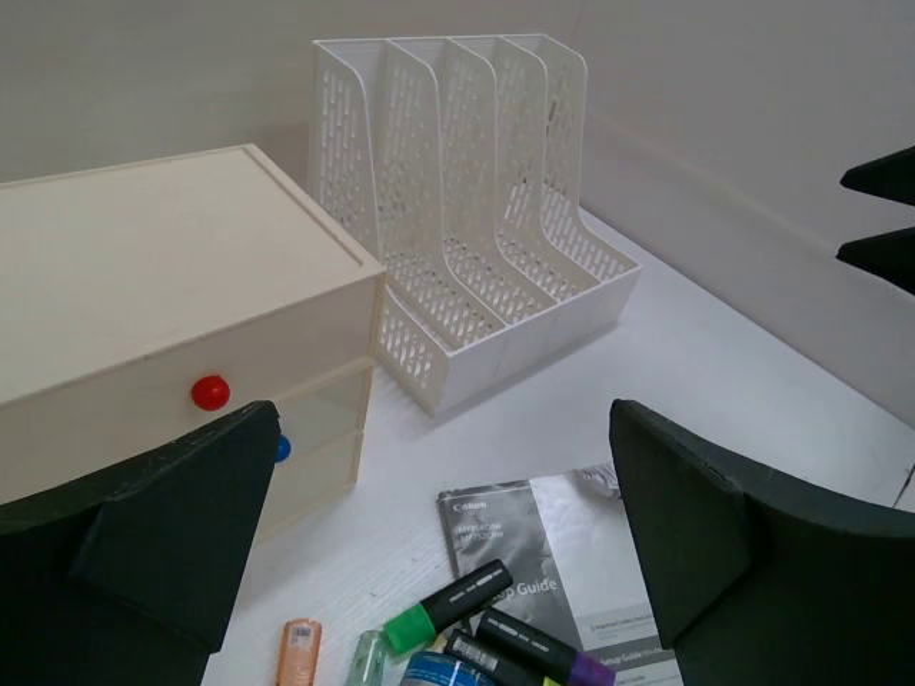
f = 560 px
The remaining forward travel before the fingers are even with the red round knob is 9 centimetres.
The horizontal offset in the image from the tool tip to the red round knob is 13 centimetres left.
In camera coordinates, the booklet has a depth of 51 centimetres.
